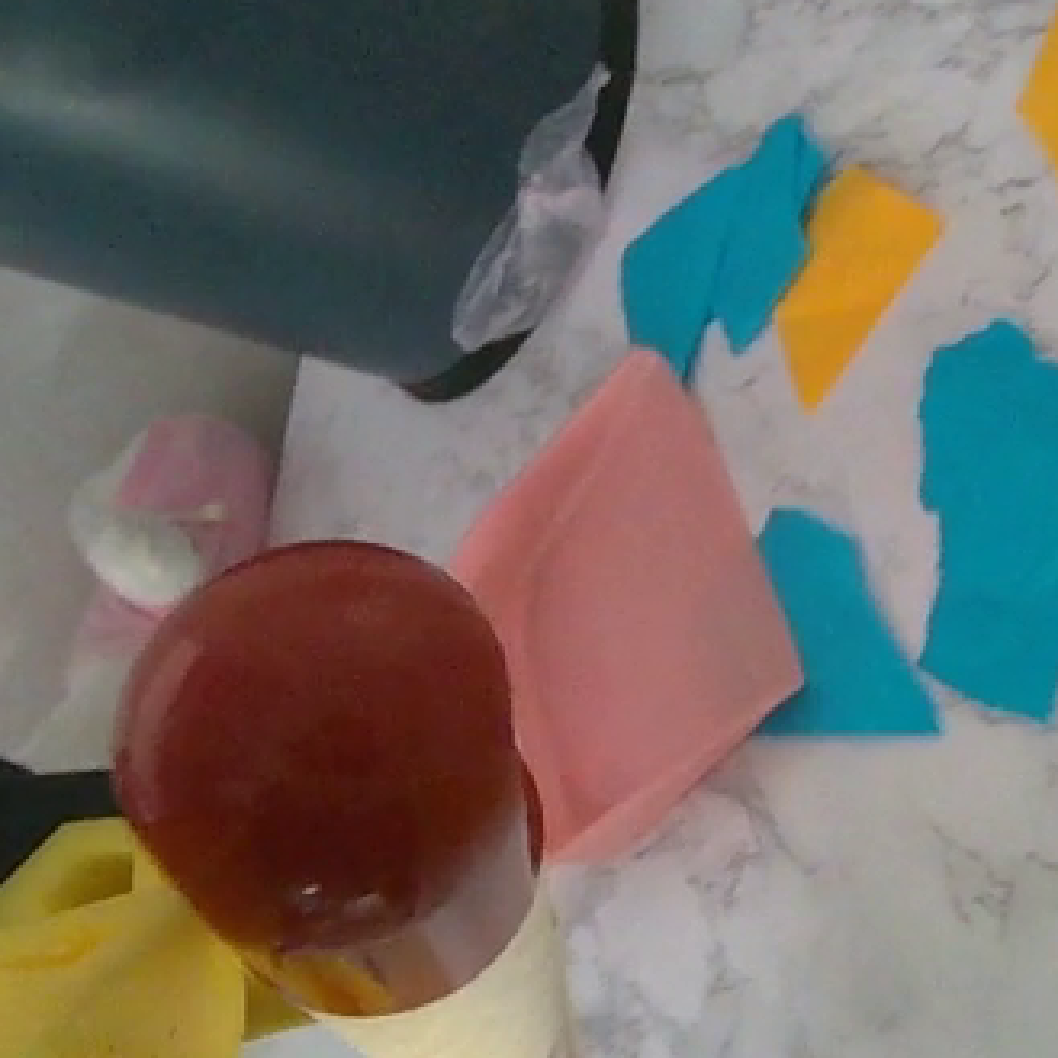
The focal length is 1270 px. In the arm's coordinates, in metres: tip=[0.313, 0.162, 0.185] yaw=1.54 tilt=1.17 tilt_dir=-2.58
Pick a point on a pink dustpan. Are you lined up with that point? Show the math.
Pink dustpan: at (635, 599)
Where the gripper would land if it went straight down: (669, 952)
Offset right in the picture ≈ -0.243 m
Offset up in the picture ≈ 0.131 m
Picture right, in the arm's axes = (cos(yaw), sin(yaw)) = (cos(1.54), sin(1.54)) = (0.031, 1.000)
Picture up, in the arm's axes = (-sin(yaw), cos(yaw)) = (-1.000, 0.031)
Move = offset right × picture right + offset up × picture up = -0.243 × (0.031, 1.000) + 0.131 × (-1.000, 0.031) = (-0.139, -0.239) m
Target = tip + move = (0.313, 0.162) + (-0.139, -0.239) = (0.174, -0.077) m
Distance to move = √((-0.139)² + (-0.239)²) = 0.276 m
Lined up (within 0.02 m)? 0.276 ≥ 0.02, so no
